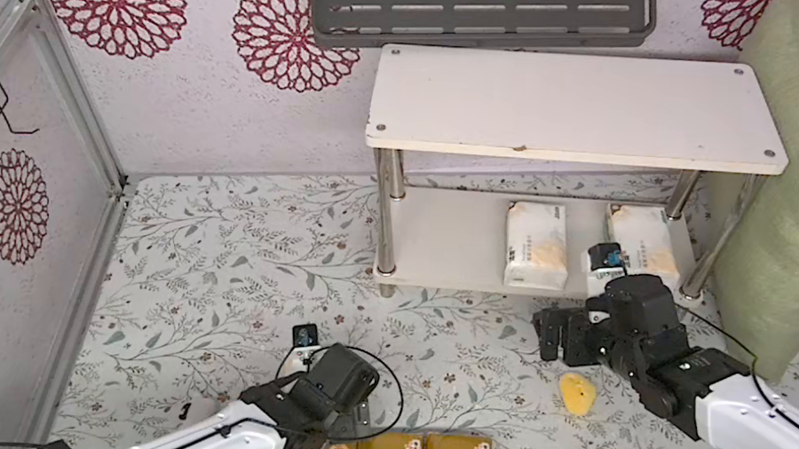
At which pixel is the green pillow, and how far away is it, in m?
(794, 235), 0.775 m
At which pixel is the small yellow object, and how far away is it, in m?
(578, 394), 0.934 m
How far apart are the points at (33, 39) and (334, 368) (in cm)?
74.1
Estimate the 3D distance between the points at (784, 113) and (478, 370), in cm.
53.2
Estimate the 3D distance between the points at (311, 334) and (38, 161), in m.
0.56
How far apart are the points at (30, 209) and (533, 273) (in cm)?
77.3
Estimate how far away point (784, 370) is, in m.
0.96
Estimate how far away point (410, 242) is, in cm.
105.3
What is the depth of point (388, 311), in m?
1.06
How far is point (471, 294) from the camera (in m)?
1.07
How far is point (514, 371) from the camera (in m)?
0.99
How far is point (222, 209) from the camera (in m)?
1.19
